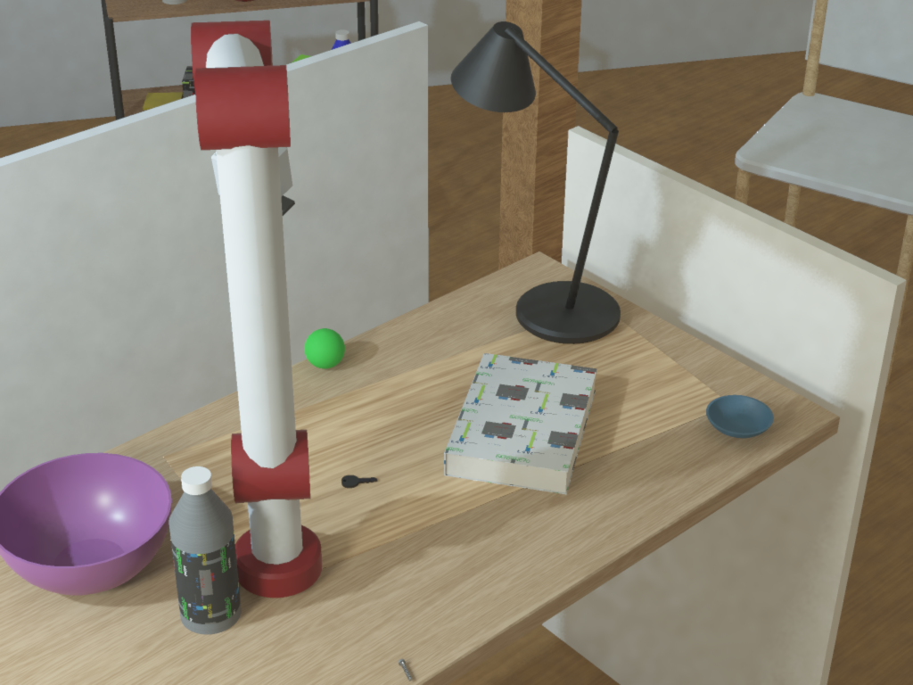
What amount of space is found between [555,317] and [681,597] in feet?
1.97

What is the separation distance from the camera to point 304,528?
69.23 inches

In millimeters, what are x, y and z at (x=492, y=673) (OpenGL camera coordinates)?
(63, -581, -2740)

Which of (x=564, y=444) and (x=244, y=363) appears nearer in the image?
(x=244, y=363)

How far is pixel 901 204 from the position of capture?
3236 mm

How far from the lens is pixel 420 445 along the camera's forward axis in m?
1.95

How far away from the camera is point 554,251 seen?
3.28 m

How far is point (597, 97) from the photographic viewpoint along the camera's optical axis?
15.508 ft

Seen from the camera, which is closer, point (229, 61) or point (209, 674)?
point (229, 61)

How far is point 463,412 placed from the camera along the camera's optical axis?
1.94 meters

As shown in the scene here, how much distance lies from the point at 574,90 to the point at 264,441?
2.228ft

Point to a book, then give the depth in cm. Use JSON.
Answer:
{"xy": [522, 424], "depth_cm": 192.5}

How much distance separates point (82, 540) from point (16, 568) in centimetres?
13.7

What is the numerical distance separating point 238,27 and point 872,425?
998 millimetres

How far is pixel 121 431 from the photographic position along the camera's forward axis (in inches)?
90.59

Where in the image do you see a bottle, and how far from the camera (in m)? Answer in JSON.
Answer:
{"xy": [204, 557], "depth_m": 1.608}

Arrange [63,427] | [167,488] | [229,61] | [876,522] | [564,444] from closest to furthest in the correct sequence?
[229,61] → [167,488] → [564,444] → [63,427] → [876,522]

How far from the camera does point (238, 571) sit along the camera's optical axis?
1717mm

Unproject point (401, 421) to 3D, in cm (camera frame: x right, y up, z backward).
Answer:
(-7.0, -10.0, -198.6)
